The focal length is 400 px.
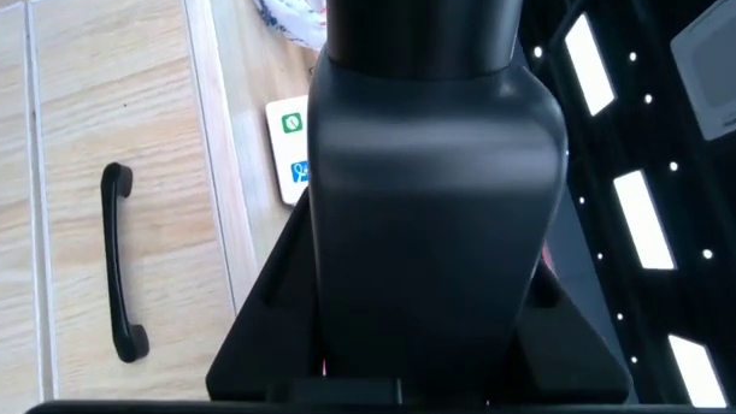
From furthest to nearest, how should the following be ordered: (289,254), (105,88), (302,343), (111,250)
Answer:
(105,88), (111,250), (289,254), (302,343)

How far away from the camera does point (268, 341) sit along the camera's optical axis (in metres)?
0.07

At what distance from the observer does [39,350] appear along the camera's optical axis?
0.858ft

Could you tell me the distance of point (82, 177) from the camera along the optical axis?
0.916 ft

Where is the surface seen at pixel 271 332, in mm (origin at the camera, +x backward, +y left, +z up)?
(-73, 18, -23)

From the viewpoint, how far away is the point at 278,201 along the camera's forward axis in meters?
0.33

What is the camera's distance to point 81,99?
0.29 meters

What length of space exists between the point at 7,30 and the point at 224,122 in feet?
0.69

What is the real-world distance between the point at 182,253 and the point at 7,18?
0.26 meters

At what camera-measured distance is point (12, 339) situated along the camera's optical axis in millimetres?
266

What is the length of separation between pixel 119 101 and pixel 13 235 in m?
0.12

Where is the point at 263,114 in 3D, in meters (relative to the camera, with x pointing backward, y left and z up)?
(-0.347, 0.092, 0.081)

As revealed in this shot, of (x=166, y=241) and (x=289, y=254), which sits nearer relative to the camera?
(x=289, y=254)

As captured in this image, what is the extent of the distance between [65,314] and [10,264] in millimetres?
61

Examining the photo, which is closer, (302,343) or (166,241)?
(302,343)

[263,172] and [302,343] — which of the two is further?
[263,172]

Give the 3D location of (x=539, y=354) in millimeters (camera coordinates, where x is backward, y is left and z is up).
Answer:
(-70, -30, -26)

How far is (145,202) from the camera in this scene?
26.7 centimetres

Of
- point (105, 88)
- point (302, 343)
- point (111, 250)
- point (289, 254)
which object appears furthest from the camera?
point (105, 88)

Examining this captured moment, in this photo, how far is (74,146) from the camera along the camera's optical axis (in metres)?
0.28

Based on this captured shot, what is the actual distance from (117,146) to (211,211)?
9.1 cm

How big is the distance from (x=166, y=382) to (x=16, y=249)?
152 millimetres

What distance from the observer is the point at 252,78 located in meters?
0.35
